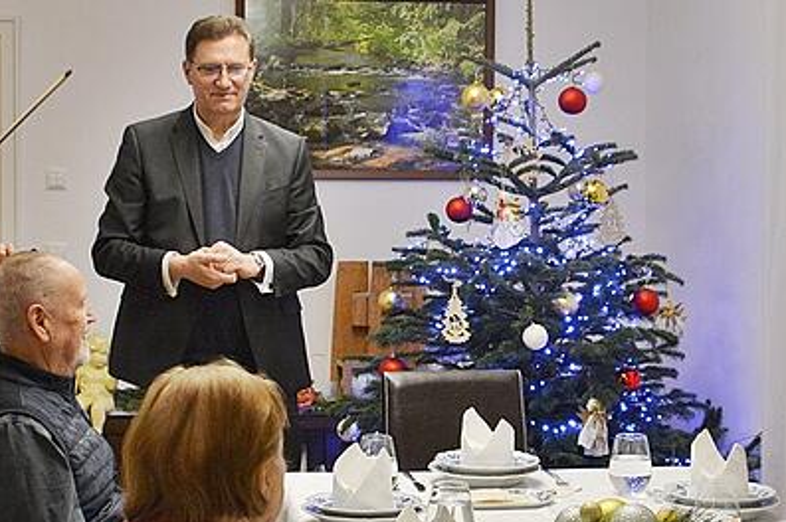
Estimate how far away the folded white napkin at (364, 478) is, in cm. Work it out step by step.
Edge pixels: (359, 444), (359, 512)
True size ≈ 12.7 cm
Apparent size = 512 - 444 = 68 px
Focal length ≈ 1850 px
Depth = focal length * true size / apparent size = 1850 * 12.7 / 68 = 345.5 cm
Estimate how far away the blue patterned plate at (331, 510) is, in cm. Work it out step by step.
Edge pixels: (303, 504), (412, 504)
True size ≈ 20.3 cm
Apparent size = 412 - 303 = 109 px
Depth = focal length * true size / apparent size = 1850 * 20.3 / 109 = 344.5 cm
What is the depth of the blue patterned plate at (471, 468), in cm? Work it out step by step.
Edge pixels: (430, 462), (540, 465)
True size ≈ 23.2 cm
Apparent size = sqrt((540 - 430)^2 + (465 - 462)^2) = 110 px
Depth = focal length * true size / apparent size = 1850 * 23.2 / 110 = 390.2 cm
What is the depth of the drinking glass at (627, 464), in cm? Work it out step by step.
Edge pixels: (629, 432), (629, 498)
True size ≈ 12.5 cm
Apparent size = 498 - 432 = 66 px
Depth = focal length * true size / apparent size = 1850 * 12.5 / 66 = 350.4 cm
